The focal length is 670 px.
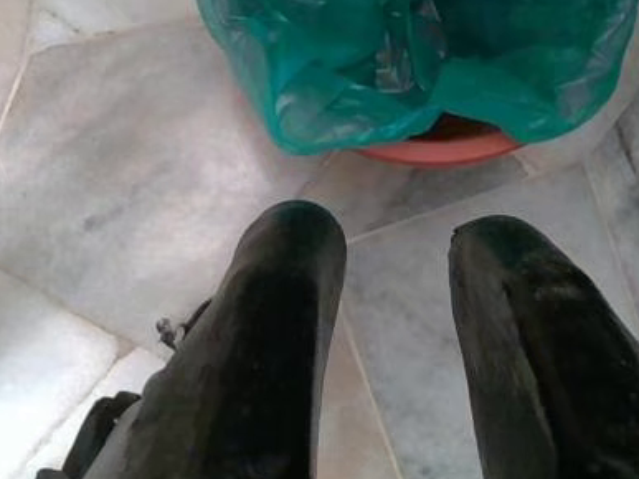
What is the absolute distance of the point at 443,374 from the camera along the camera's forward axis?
0.67m

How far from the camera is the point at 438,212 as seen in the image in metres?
0.66

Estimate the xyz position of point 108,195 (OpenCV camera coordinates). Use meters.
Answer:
(-0.201, -0.042, 0.639)

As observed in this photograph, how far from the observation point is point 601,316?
72 millimetres

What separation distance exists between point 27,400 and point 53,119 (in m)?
0.27

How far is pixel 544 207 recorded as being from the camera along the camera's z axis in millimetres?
668

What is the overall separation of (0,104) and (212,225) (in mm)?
228

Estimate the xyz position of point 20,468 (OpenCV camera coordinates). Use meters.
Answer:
(-0.279, 0.213, 0.643)

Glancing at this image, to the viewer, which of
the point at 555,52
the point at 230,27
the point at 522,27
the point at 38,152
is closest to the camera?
the point at 230,27

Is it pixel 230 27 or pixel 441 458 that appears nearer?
pixel 230 27

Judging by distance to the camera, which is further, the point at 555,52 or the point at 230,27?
the point at 555,52

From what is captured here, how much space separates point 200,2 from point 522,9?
244mm

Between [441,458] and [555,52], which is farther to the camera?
[441,458]

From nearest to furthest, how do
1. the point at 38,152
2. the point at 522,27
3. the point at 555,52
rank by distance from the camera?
the point at 555,52, the point at 522,27, the point at 38,152

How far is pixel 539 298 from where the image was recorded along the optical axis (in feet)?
0.24

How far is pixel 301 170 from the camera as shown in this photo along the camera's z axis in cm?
64.9

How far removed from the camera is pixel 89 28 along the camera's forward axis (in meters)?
0.63

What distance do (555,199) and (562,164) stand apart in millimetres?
36

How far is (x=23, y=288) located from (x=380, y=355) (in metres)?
0.34

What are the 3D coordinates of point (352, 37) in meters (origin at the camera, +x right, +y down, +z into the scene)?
(0.021, -0.133, 0.430)

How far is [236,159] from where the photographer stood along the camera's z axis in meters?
0.65

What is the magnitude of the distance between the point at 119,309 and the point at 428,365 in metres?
0.30

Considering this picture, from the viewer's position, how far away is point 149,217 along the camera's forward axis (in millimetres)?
643
